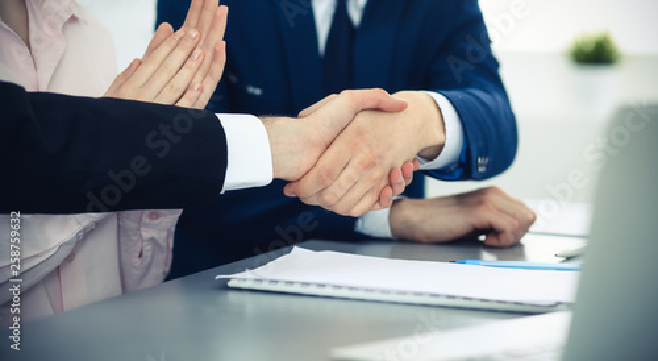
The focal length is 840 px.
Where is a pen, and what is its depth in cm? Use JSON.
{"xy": [520, 265], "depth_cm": 71.9}
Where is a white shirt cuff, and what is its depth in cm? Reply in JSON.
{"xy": [450, 136], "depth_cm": 88.4}
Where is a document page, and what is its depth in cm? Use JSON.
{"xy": [417, 277], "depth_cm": 67.1}
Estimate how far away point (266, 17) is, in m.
0.998
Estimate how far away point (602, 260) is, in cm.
46.9
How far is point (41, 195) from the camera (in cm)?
62.9
